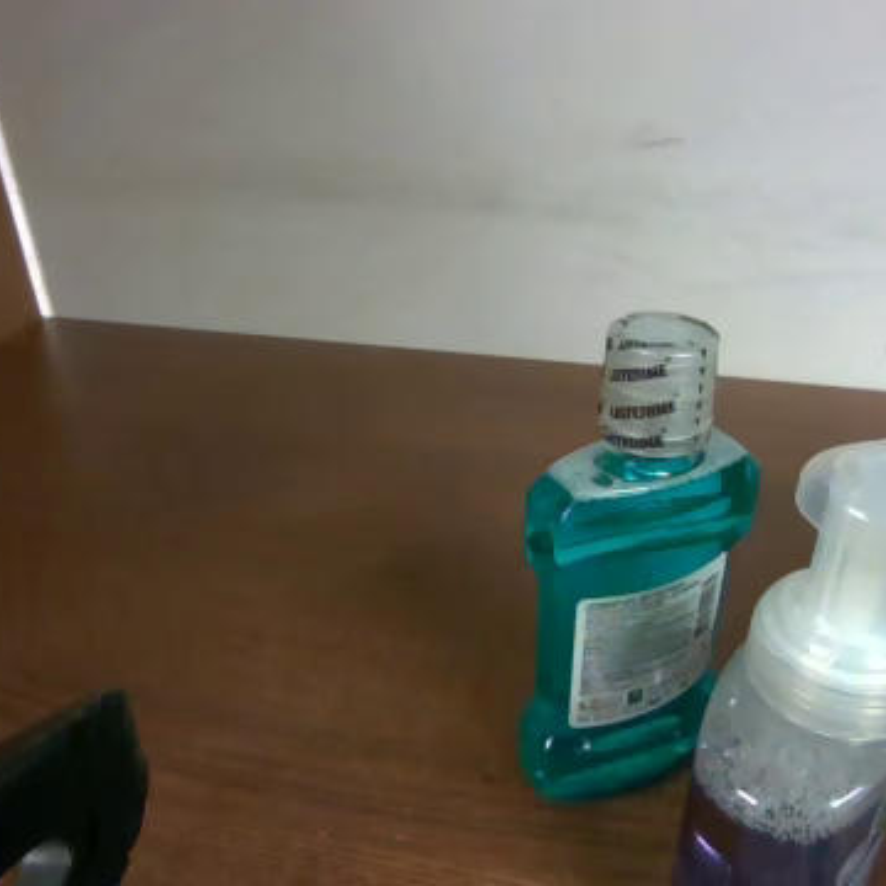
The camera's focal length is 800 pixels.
> how far r the fingers from the soap bottle at x=815, y=705
Round it. Write numbers in words.
Ten centimetres.
> How far to go forward till I'm level with the teal mouthwash bottle at x=641, y=503? Round it. Write numbers in words.
Twelve centimetres.
> I'm aiming for the teal mouthwash bottle at x=641, y=503: left or right from here?
Right.
